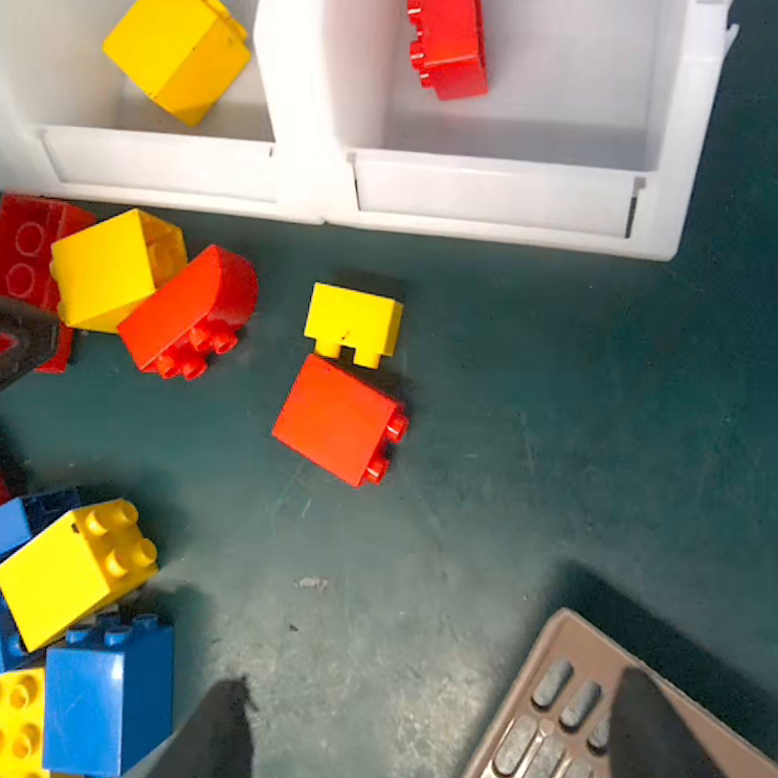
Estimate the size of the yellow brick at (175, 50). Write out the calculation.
True size ≈ 4.4 cm
Edges: (142, 90), (219, 0)
Size in pixels = √((219 − 142)² + (90 − 0)²) = 118 px
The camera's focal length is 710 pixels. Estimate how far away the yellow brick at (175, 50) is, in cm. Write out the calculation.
Distance from the camera = focal length × true size / size in pixels = 710 × 4.4 / 118 = 26.5 cm
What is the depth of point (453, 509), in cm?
26.0
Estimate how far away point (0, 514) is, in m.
0.261
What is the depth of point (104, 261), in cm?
26.8
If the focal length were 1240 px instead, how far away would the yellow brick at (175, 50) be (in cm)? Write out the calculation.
Distance from the camera = focal length × true size / size in pixels = 1240 × 4.4 / 118 = 46.2 cm
